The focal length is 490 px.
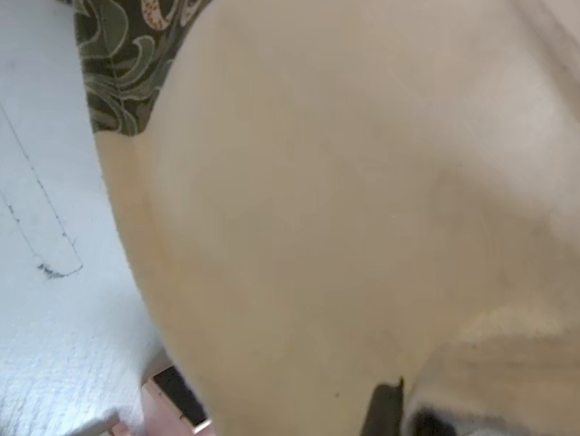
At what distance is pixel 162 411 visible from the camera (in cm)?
24.6

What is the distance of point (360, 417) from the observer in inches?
4.09

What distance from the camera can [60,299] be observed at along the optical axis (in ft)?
0.747

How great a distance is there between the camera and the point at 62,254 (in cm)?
22.4

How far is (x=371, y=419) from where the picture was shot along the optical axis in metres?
0.089

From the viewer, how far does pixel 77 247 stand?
0.226 m

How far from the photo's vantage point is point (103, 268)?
0.768ft

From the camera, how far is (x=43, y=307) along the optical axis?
0.225m

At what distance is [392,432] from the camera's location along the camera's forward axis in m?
0.084
